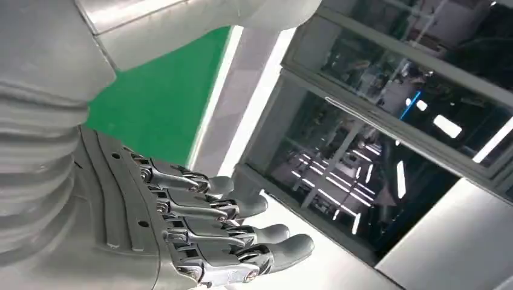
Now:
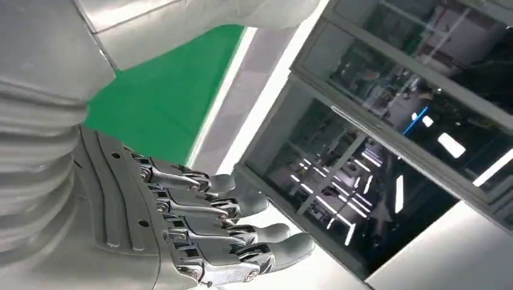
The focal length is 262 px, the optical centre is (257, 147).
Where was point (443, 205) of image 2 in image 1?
[445, 184]
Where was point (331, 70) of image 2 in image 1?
[322, 62]
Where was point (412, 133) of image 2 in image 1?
[408, 117]
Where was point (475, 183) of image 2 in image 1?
[474, 160]
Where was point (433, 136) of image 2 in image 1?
[429, 118]
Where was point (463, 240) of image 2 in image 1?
[468, 218]
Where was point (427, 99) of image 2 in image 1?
[419, 83]
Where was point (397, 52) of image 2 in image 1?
[386, 38]
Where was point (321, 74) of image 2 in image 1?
[312, 67]
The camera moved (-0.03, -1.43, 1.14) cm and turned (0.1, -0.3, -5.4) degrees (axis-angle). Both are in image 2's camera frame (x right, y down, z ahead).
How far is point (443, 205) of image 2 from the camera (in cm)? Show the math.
Same point in image 1: (445, 184)
Lens distortion: small
Without the rotation = (445, 184) rotated by (-0.1, 0.3, 5.4) degrees = (443, 202)
Disparity in y = 202 - 205 = -3 px, too small to triangulate
Depth ≈ 270.7 cm
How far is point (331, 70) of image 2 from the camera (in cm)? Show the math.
Same point in image 1: (322, 62)
Lens distortion: small
Without the rotation = (322, 62) rotated by (-0.1, 0.3, 5.4) degrees = (331, 69)
Disparity in y = 69 - 70 = -1 px, too small to triangulate
Depth ≈ 299.1 cm
